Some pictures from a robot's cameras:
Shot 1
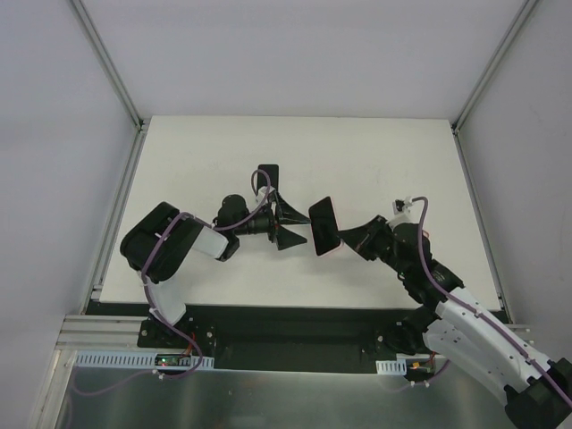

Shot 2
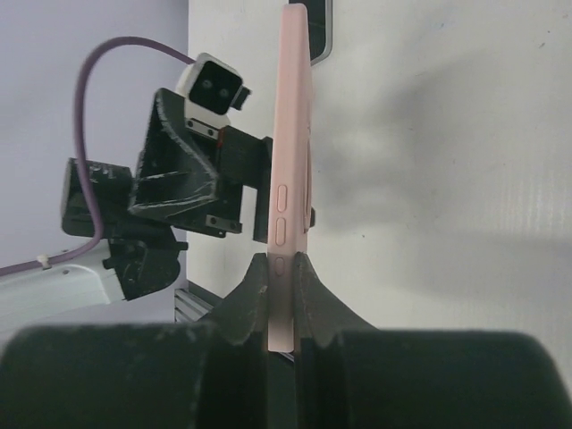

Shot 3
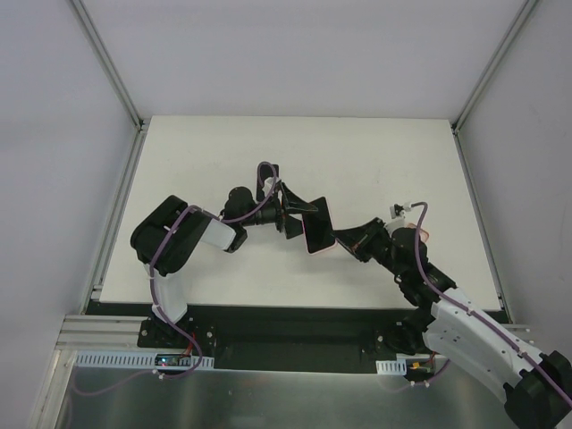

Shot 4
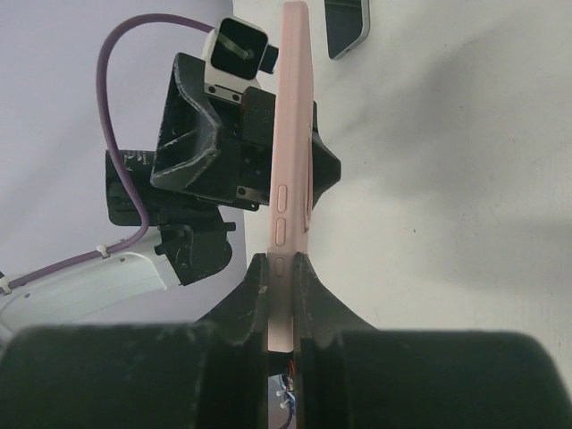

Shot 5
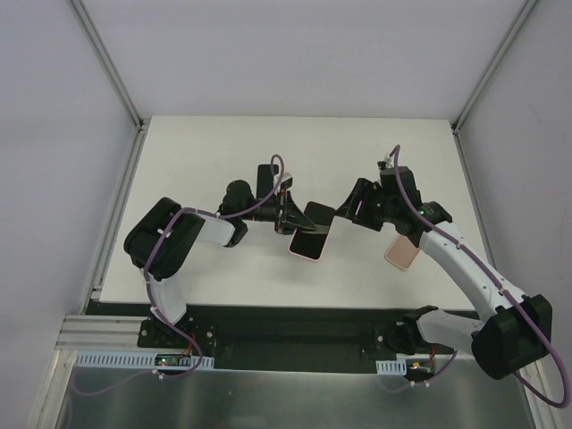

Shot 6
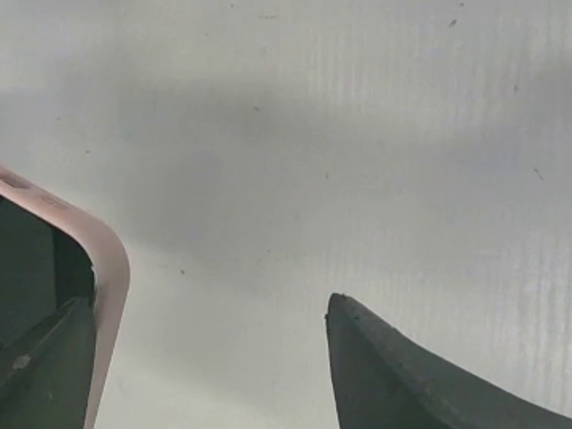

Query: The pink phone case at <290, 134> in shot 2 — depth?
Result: Its depth is about 14.5 cm.
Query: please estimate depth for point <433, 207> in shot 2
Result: 27.1 cm, roughly.
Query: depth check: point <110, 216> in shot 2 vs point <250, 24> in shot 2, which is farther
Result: point <250, 24> in shot 2
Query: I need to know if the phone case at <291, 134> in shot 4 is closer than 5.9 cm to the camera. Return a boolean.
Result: false
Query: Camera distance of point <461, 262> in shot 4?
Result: Looks like 26.0 cm.
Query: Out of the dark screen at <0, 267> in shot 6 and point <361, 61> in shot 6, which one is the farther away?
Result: Point <361, 61> in shot 6 sits farther back.
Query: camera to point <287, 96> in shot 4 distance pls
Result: Looks like 14.7 cm.
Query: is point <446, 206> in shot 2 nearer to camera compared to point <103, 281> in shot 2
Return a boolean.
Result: true
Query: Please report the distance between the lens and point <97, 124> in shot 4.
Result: About 74.2 cm.
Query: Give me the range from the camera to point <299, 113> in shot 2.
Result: Looks like 14.7 cm.
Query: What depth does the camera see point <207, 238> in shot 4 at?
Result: That's 35.1 cm.
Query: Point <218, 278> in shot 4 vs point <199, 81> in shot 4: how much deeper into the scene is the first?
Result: Point <218, 278> in shot 4 is farther by 62.9 cm.
